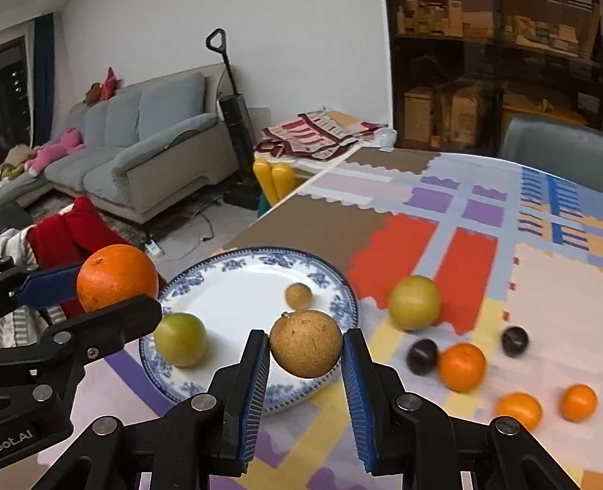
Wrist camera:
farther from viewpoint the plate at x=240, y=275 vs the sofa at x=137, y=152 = the sofa
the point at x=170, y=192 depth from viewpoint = 1873 mm
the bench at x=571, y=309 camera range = 267 mm
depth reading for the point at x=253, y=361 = 96 mm
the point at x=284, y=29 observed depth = 1559 mm
